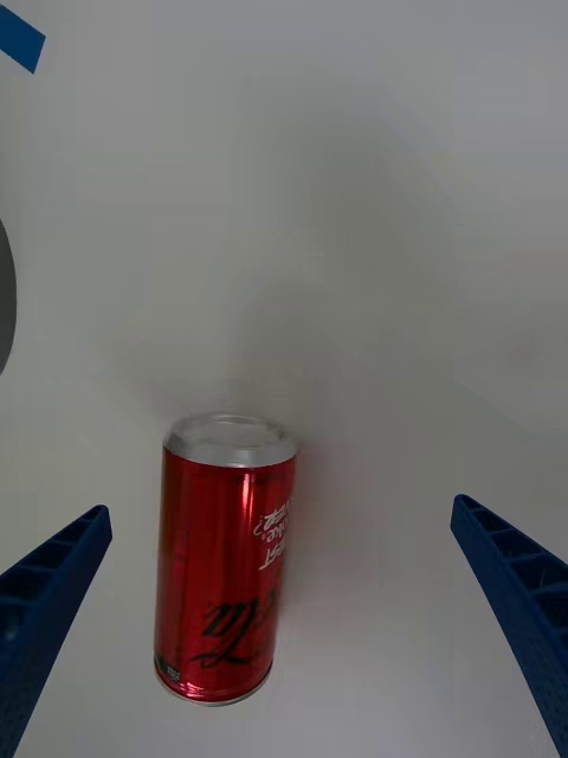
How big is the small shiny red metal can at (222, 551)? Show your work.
True span ≈ 11.4 cm
Endpoints: (210, 704), (233, 414)
Span in pixels = √((233 − 210)² + (704 − 414)²) = 291 px
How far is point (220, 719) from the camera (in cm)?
24.0
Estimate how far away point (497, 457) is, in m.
0.17
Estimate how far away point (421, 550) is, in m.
0.18
